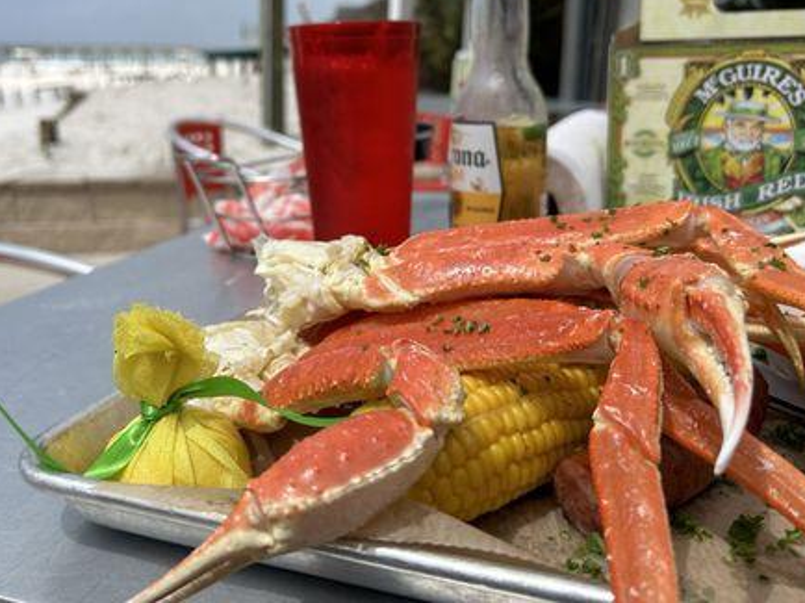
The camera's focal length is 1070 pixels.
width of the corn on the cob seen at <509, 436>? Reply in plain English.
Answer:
5.4 centimetres wide.
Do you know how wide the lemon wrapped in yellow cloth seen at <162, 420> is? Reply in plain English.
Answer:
Maybe 5.9 centimetres.
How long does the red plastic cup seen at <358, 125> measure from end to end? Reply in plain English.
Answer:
Maybe 13.7 centimetres.
